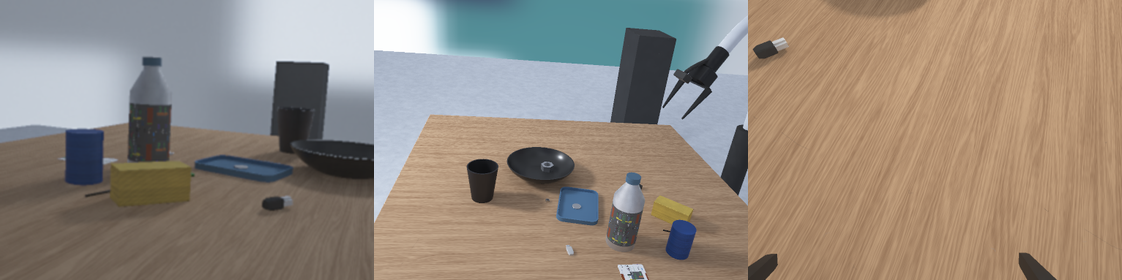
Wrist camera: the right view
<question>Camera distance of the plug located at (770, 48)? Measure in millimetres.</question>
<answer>I'd estimate 317 mm.</answer>
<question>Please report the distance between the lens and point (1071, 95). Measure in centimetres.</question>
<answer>32.3 cm.</answer>
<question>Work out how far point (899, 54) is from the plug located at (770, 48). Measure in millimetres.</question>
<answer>Roughly 159 mm in a straight line.</answer>
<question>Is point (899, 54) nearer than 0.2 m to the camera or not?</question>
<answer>No</answer>
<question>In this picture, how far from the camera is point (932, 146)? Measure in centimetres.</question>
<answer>Estimated at 27.6 cm.</answer>
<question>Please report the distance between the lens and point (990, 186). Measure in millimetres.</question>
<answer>258 mm or so.</answer>
